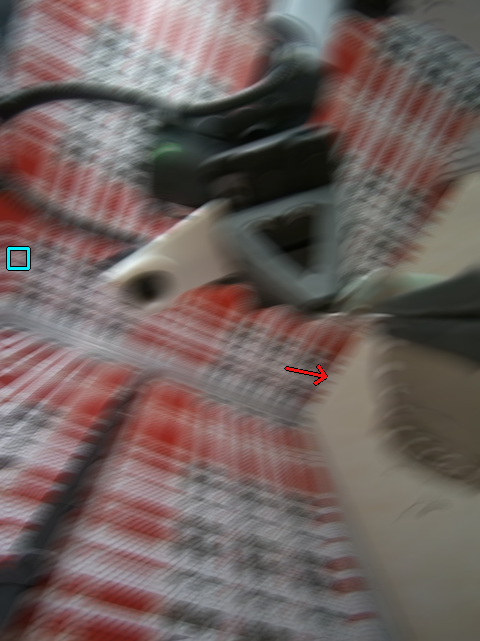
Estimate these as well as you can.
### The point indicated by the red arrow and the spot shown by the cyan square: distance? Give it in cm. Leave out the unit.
83.4

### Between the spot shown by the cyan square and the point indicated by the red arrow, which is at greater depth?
point indicated by the red arrow

